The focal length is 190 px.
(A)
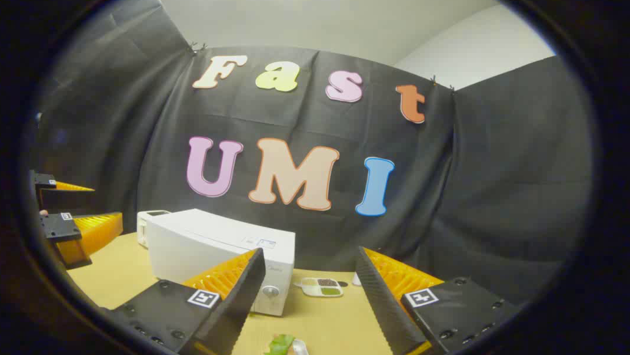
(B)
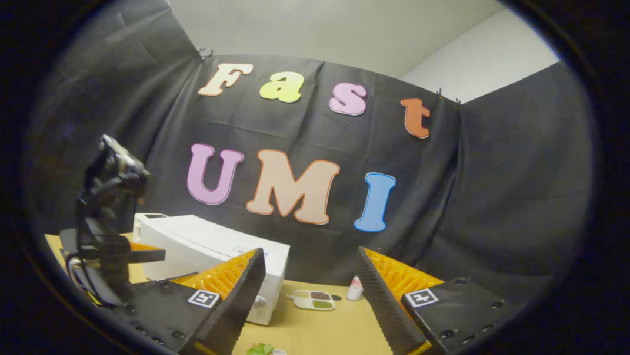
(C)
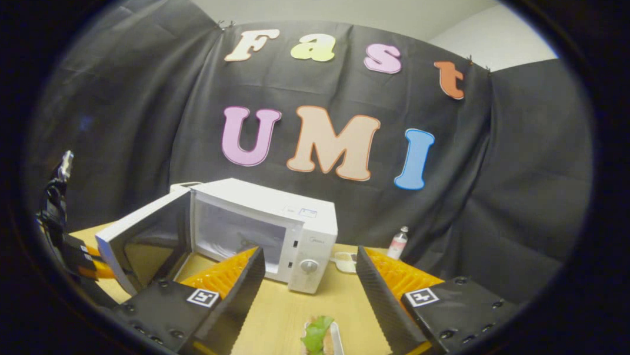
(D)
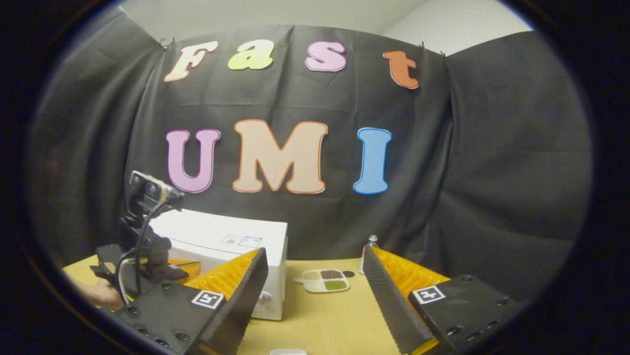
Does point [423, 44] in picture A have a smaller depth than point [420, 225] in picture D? no
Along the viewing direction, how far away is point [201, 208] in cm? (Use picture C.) around 46.8cm
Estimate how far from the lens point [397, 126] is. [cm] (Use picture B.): around 93.4cm
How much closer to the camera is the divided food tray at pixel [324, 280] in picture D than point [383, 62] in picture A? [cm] 141.6cm
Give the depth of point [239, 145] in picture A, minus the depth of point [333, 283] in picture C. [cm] 27.8cm
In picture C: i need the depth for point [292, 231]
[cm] around 44.3cm
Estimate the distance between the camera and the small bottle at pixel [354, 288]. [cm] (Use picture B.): around 65.1cm
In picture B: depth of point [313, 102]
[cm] around 92.5cm
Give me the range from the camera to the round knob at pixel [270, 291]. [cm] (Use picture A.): around 38.9cm
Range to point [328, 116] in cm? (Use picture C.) around 79.2cm
